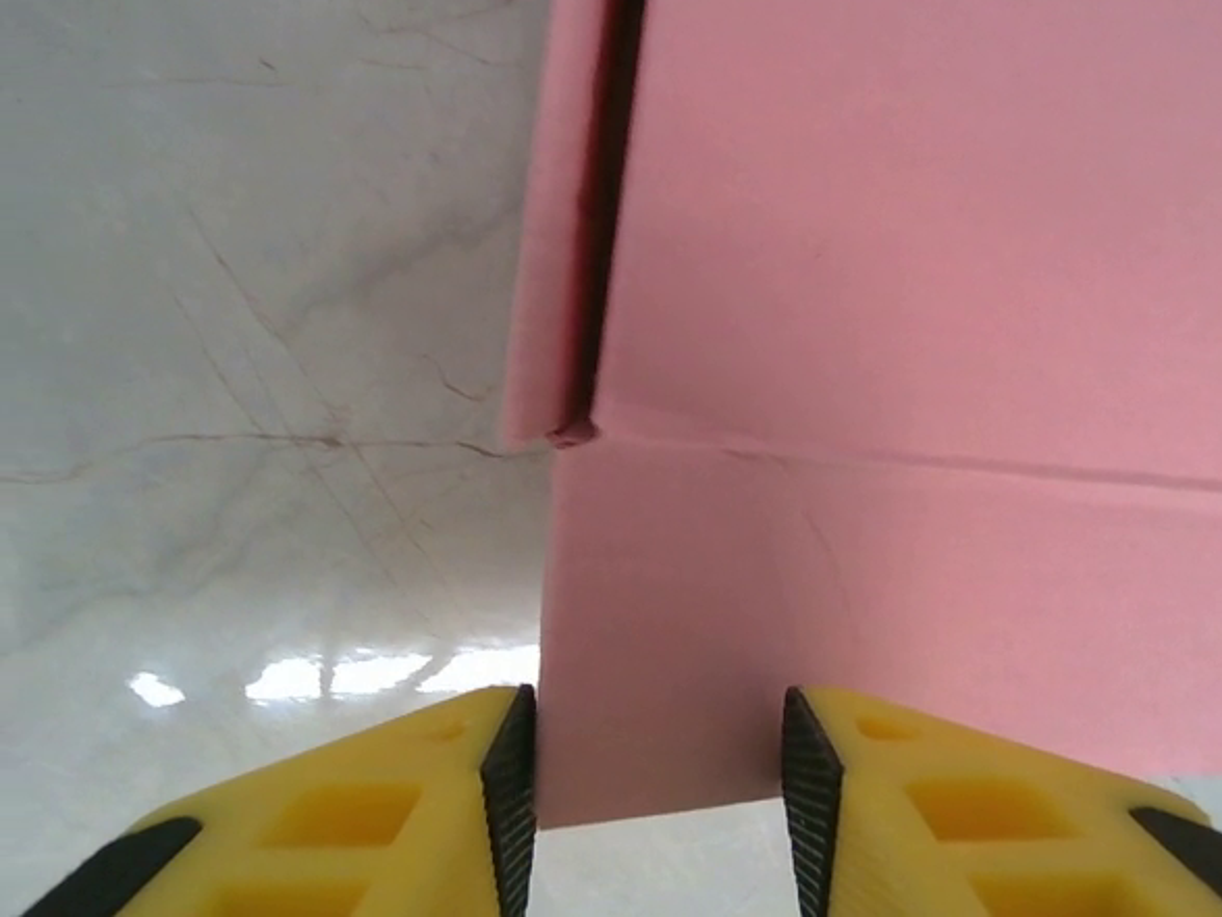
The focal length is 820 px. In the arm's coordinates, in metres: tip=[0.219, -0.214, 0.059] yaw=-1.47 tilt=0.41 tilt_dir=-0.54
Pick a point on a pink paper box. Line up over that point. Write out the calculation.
Pink paper box: at (936, 402)
Spot straight below the gripper: (659, 728)
Offset right in the image: about 0.038 m
Offset up in the image: about 0.036 m
Image right, in the arm's axes = (cos(yaw), sin(yaw)) = (cos(-1.47), sin(-1.47)) = (0.101, -0.995)
Image up, in the arm's axes = (-sin(yaw), cos(yaw)) = (0.995, 0.101)
Move = offset right * image right + offset up * image up = 0.038 * (0.101, -0.995) + 0.036 * (0.995, 0.101) = (0.040, -0.034) m
Goal = tip + move = (0.219, -0.214) + (0.040, -0.034) = (0.259, -0.248) m
Length of the move = sqrt(0.040^2 + (-0.034)^2) = 0.052 m
Lined up before moving (within 0.02 m)? 0.052 >= 0.02, so no
